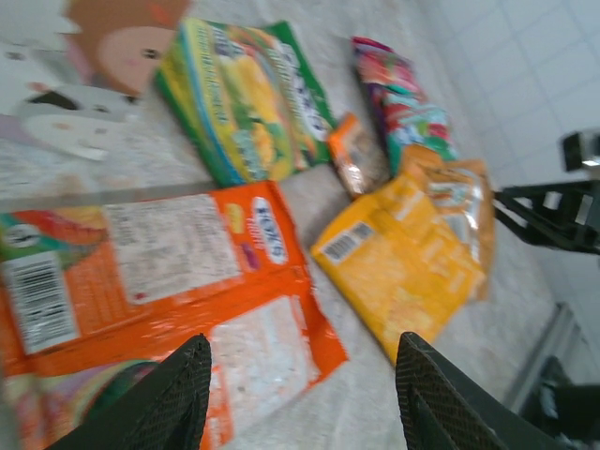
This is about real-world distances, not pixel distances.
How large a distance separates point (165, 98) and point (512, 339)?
49.0cm

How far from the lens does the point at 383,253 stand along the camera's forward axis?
296 millimetres

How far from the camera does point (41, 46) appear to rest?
130 mm

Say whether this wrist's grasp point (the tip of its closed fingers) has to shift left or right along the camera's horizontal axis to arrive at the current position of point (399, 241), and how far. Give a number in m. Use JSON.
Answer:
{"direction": "right", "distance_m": 0.082}

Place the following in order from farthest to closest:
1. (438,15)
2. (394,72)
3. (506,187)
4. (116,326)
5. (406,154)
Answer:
(438,15) → (394,72) → (506,187) → (406,154) → (116,326)

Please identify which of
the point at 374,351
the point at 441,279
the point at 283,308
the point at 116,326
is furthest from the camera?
the point at 441,279

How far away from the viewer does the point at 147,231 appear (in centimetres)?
17.1

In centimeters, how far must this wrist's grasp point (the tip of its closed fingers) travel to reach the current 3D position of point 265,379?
11.0

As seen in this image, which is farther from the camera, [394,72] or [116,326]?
[394,72]

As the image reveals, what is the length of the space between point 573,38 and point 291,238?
0.703 m

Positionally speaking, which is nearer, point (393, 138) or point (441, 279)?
point (441, 279)

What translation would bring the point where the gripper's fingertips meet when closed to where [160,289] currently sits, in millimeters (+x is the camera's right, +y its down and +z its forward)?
(-64, -5, 70)

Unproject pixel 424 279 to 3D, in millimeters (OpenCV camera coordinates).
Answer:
(104, 44, 306)

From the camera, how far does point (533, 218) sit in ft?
1.154

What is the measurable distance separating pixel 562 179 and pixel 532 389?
416 mm

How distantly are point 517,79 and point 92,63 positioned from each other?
0.778 m

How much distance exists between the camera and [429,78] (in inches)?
24.35

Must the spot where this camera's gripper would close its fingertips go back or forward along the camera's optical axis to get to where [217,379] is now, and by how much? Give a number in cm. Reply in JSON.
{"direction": "forward", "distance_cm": 7.5}

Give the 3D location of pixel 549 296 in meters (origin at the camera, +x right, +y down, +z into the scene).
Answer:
(0.439, 0.122, 0.637)

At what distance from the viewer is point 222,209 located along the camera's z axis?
8.16 inches

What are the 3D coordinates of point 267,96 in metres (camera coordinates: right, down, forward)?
(-0.022, -0.093, 0.262)

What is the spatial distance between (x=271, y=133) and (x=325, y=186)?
0.279 feet

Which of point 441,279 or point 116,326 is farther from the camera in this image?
point 441,279

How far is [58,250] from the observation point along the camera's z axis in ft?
0.483

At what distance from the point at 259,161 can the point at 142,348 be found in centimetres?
13.6

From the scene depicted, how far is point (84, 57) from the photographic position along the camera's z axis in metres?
0.137

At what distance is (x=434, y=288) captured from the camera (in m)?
0.309
